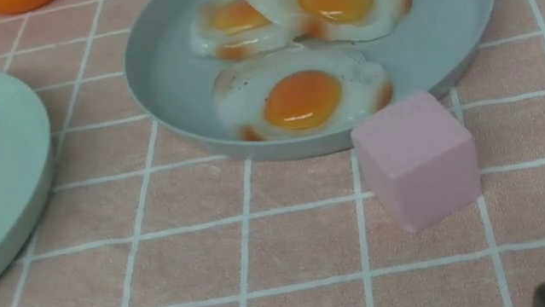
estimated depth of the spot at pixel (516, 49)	13.9 inches
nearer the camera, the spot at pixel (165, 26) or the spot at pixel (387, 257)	the spot at pixel (387, 257)
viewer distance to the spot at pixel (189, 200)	13.4 inches
